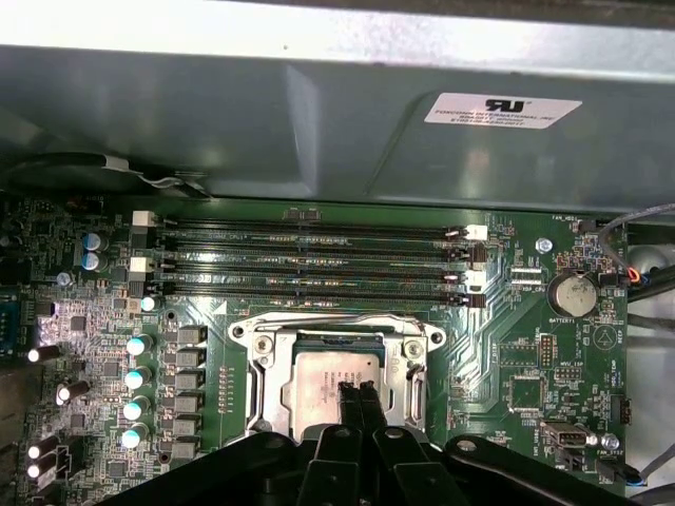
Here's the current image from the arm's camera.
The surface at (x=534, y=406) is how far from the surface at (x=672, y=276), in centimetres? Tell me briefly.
A string stretched from the surface at (x=672, y=276) to the surface at (x=534, y=406) would measure 10.3 cm.
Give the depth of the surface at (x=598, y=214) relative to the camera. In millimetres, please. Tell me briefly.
Seen from the camera, the surface at (x=598, y=214) lies at a depth of 207 mm.
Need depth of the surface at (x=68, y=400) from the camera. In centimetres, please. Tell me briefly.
The surface at (x=68, y=400) has a depth from the camera of 18.6 cm.
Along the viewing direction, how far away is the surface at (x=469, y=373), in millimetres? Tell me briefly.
The range from the camera to the surface at (x=469, y=373) is 204 mm.
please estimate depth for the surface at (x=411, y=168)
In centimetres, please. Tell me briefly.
Measured from the camera, the surface at (x=411, y=168) is 14.6 cm away.
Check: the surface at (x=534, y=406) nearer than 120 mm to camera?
no
